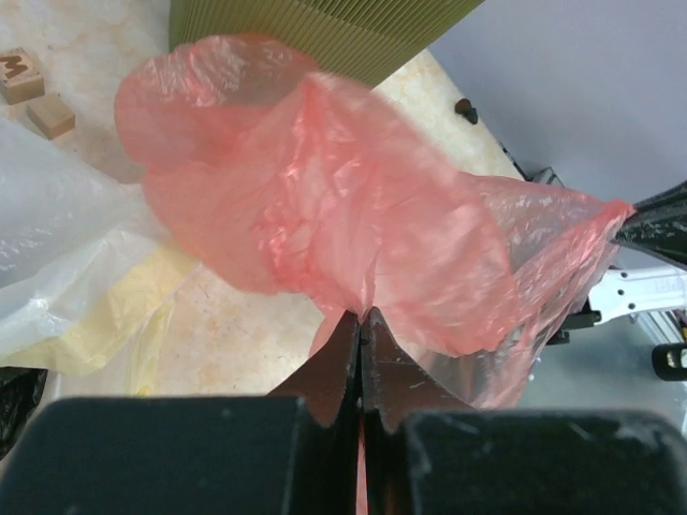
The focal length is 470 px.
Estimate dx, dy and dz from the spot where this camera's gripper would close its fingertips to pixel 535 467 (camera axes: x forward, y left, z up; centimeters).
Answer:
(-11.9, -0.6, 0.5)

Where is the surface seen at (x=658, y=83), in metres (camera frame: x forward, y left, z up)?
(0.600, -0.424, 0.235)

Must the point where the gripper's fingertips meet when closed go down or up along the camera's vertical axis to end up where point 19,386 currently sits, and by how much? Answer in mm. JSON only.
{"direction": "down", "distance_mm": 75}

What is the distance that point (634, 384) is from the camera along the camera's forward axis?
0.761 m

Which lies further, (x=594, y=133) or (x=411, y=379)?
(x=594, y=133)

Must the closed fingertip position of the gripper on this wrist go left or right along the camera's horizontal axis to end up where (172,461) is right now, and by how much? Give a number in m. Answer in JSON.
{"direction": "left", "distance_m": 0.018}

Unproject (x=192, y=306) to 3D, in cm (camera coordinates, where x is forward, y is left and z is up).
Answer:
(44.9, 14.4, -4.7)

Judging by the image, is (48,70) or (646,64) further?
(646,64)

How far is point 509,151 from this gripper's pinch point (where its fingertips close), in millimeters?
741

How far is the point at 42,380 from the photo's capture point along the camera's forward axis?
0.358 m

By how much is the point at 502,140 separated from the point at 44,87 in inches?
26.08

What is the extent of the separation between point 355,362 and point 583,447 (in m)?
0.074

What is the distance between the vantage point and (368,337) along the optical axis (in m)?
0.116

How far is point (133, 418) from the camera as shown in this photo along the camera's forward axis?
3.3 cm

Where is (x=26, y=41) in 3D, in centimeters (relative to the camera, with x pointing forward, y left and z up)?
(43.0, 28.8, 19.7)

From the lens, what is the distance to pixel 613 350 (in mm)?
756

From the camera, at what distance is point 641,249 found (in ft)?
0.903

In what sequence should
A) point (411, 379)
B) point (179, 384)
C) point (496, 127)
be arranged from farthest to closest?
point (496, 127)
point (179, 384)
point (411, 379)

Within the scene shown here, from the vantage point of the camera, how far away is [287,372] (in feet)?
1.576

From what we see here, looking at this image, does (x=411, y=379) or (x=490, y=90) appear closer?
(x=411, y=379)

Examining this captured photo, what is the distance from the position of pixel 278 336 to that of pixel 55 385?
0.647 ft

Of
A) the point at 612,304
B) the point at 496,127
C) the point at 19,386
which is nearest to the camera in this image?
the point at 19,386

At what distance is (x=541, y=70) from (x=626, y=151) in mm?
180

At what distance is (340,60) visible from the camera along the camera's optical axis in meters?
0.409

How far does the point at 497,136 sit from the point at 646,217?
0.577m

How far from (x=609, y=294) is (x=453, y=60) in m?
0.460

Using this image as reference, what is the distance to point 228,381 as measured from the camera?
1.474 feet
